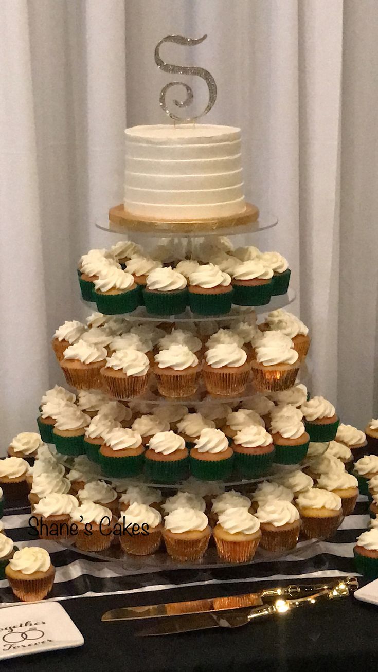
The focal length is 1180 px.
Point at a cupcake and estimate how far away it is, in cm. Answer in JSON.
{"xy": [288, 435], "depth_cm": 172.6}
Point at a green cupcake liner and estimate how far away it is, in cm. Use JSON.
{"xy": [118, 302], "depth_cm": 166.8}
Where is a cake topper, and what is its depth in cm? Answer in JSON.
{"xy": [184, 72], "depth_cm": 175.8}
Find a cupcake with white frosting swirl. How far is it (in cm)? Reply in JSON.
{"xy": [210, 290], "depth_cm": 164.8}
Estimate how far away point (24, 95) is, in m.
1.98
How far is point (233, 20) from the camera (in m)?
2.16
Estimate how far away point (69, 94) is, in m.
2.12
